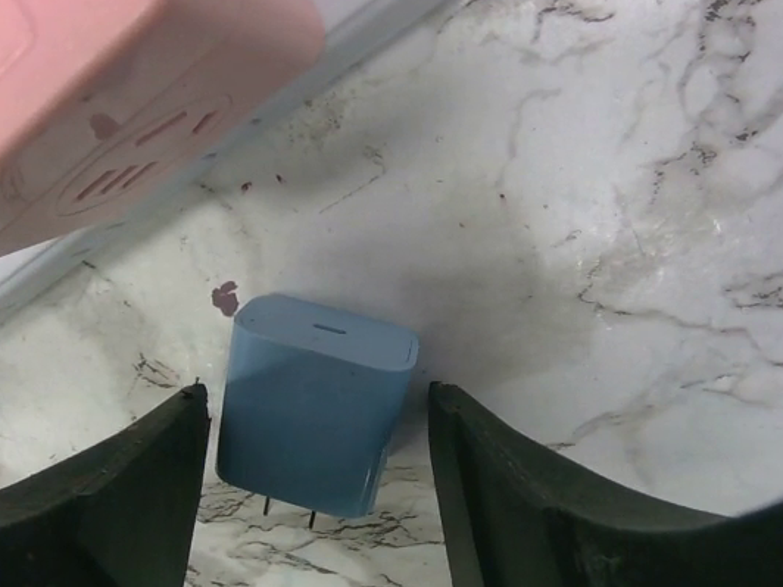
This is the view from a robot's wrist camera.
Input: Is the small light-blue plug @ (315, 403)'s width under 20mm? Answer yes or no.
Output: no
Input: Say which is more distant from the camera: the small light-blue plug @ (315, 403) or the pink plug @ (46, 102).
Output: small light-blue plug
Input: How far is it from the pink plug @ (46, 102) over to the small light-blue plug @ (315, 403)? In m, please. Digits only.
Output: 0.089
